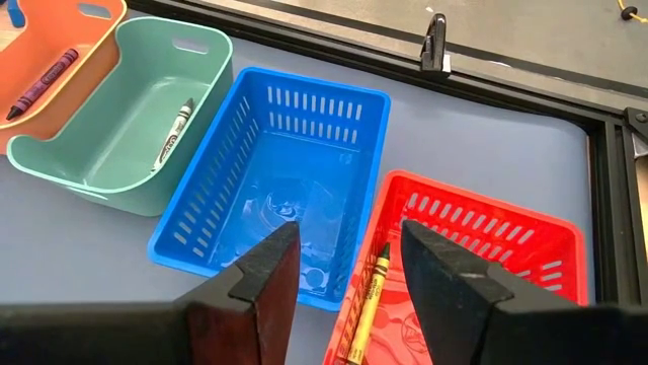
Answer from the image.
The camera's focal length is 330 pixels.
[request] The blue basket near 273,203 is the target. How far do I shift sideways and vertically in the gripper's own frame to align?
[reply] Left: 4.8 cm and down: 4.8 cm.
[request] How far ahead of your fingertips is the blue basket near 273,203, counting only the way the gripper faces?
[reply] 13.3 cm.
